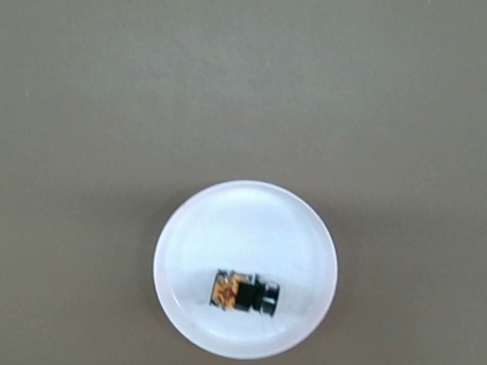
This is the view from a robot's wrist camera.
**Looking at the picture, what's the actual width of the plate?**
I'd say 0.184 m.

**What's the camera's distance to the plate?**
I'd estimate 0.527 m.

